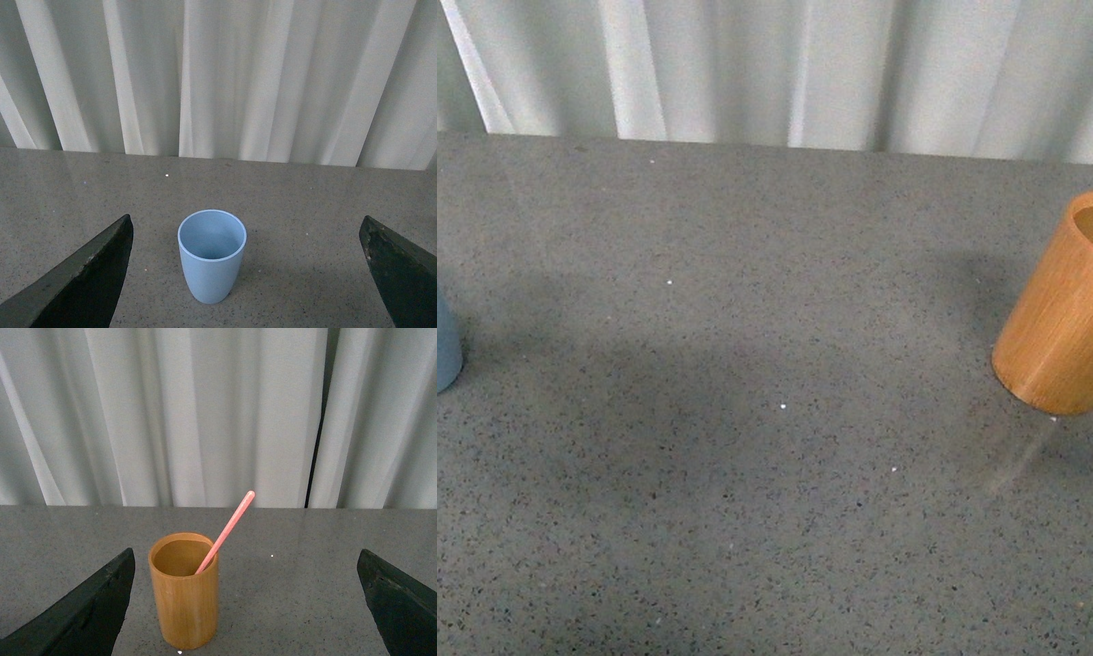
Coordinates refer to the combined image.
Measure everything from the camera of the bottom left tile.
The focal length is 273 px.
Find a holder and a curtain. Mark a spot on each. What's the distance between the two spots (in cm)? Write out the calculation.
Holder: pixel (183, 595), depth ~ 29.5 cm
Curtain: pixel (205, 417), depth ~ 52.8 cm
Offset in the image plane ~ 26.0 cm
Depth offset = 52.8 - 29.5 = 23.3 cm
Distance = sqrt(offset in the image plane**2 + depth offset**2) = sqrt(26.0**2 + 23.3**2) = 34.9 cm
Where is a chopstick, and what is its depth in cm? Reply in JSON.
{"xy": [226, 532], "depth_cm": 29.8}
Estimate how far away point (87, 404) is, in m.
0.577
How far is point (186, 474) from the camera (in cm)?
60.6
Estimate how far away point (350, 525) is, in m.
0.584
